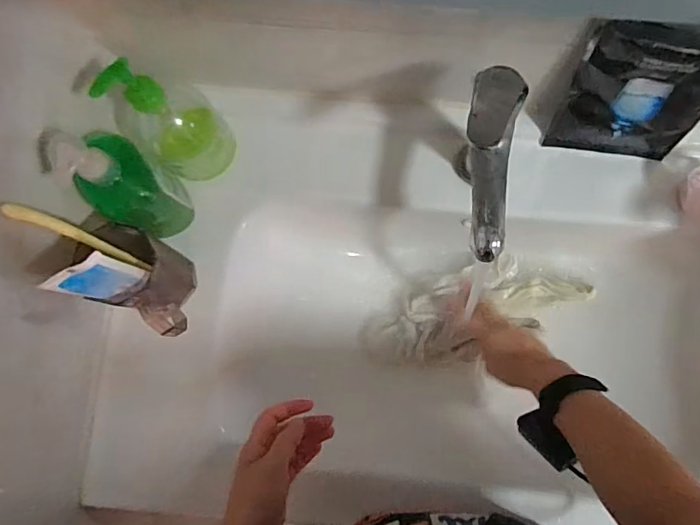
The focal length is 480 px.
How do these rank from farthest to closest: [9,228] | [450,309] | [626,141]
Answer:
[450,309], [626,141], [9,228]

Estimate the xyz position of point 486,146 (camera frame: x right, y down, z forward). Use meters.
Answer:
(0.100, -0.083, 0.343)

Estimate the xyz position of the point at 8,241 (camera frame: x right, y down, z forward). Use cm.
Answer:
(-27.5, -1.5, 43.6)

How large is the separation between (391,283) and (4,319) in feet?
1.350

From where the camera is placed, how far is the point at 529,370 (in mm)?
529

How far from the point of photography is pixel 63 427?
508 mm

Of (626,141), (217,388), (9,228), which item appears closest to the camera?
(9,228)

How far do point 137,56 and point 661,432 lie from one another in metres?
0.689

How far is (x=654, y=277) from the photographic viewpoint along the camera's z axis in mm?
525

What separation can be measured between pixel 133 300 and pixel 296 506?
32.4 centimetres

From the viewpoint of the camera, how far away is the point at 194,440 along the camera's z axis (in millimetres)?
548

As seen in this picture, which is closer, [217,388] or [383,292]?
[217,388]

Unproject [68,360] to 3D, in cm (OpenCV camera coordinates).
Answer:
(-27.3, 9.9, 51.1)

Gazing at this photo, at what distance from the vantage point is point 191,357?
0.561 metres

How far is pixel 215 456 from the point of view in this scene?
1.811ft

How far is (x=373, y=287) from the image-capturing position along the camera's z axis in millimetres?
657

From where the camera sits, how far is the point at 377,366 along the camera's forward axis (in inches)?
25.25

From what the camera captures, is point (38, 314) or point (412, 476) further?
point (412, 476)

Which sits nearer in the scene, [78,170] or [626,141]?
[78,170]

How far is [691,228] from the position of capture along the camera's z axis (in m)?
0.482

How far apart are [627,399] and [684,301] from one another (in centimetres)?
13.6

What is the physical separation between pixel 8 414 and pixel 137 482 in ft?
0.465

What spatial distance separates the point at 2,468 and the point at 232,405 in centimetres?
20.6
